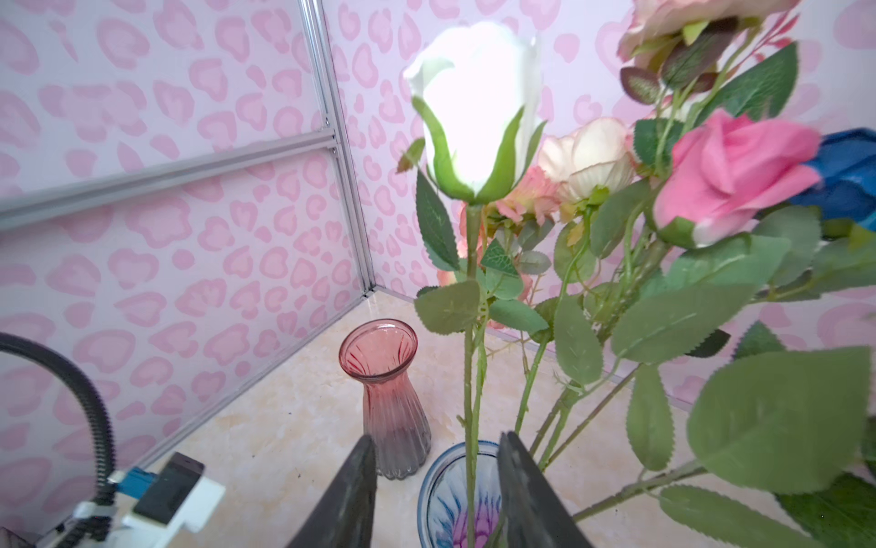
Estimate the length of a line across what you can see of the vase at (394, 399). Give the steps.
True size: about 22.2 cm
Endpoints: (368, 322), (419, 468)
Size in the image = sqrt((419 - 368)^2 + (468 - 322)^2) = 155 px
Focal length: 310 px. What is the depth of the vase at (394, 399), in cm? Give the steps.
Distance from the camera = focal length * true size / size in the image = 310 * 22.2 / 155 = 44.4 cm
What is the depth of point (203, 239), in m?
0.579
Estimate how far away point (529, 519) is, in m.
0.063
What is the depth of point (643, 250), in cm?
18.7
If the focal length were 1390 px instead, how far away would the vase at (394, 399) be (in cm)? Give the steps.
Distance from the camera = focal length * true size / size in the image = 1390 * 22.2 / 155 = 199.1 cm
